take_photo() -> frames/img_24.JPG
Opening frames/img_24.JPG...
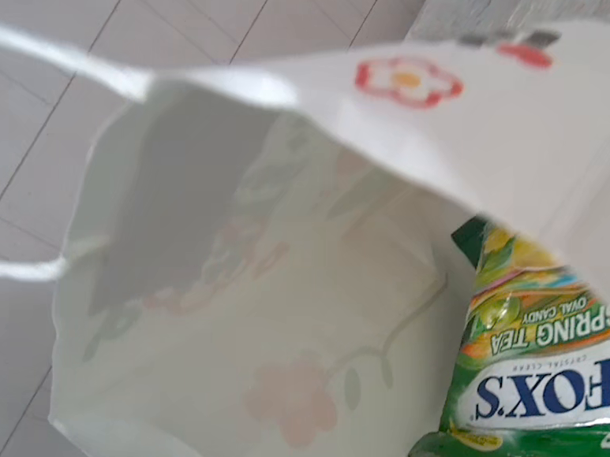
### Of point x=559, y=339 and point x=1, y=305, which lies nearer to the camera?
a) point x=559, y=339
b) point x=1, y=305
a)

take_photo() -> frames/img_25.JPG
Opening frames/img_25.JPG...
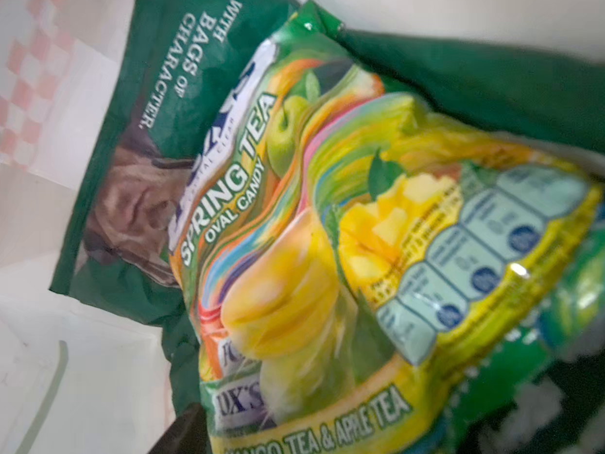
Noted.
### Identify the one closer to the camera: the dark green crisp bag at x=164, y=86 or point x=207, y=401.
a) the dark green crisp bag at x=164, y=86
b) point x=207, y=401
b)

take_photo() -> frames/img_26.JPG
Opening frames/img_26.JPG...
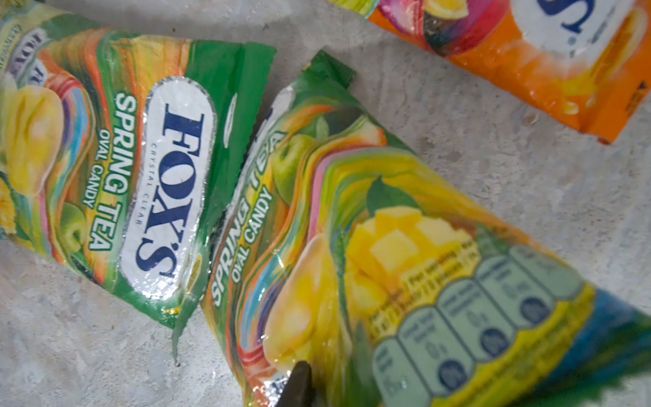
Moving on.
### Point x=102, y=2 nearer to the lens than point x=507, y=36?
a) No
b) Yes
a)

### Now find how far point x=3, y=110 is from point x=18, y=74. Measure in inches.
0.8 inches

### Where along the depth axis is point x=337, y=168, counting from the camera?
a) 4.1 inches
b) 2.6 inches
a)

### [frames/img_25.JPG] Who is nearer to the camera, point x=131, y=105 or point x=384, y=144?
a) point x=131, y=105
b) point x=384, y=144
b)

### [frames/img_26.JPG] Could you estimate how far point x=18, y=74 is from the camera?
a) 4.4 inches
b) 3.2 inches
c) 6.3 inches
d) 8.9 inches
c)

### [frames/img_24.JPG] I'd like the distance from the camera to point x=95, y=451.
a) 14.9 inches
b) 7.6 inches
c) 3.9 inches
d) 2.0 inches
b)

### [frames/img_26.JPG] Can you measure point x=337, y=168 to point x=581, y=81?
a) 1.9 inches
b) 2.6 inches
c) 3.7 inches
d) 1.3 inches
c)

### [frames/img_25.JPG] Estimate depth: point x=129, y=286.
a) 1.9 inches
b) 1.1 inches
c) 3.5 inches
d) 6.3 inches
d)

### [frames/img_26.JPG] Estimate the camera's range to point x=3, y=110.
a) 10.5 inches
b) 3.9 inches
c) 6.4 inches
c)

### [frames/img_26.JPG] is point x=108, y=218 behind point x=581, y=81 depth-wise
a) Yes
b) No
a)

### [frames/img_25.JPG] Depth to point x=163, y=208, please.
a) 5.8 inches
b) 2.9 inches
a)

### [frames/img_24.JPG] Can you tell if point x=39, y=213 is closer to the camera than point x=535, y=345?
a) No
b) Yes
a)

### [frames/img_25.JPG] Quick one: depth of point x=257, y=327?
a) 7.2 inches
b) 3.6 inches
b)

